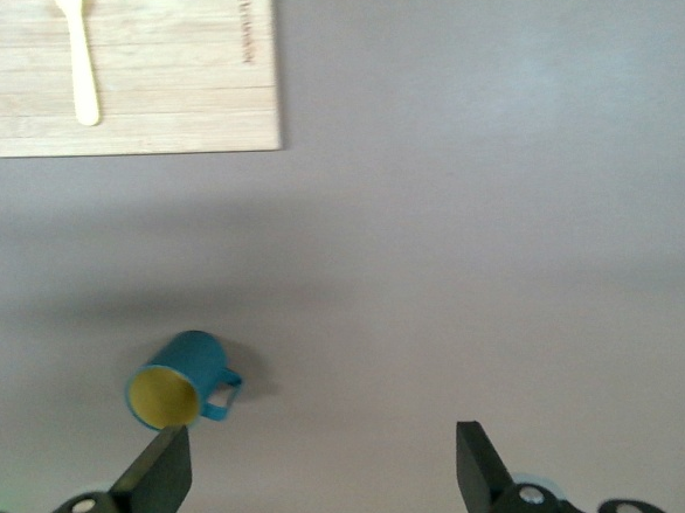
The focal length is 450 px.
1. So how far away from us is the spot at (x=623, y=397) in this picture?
Approximately 54.0 cm.
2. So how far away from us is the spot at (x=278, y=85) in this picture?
Approximately 47.2 cm.
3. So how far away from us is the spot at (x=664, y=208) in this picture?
Approximately 47.9 cm.
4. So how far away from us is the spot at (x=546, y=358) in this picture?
Approximately 53.5 cm.
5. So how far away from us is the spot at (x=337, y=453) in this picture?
Approximately 59.1 cm.
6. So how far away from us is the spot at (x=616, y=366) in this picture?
Approximately 53.0 cm.
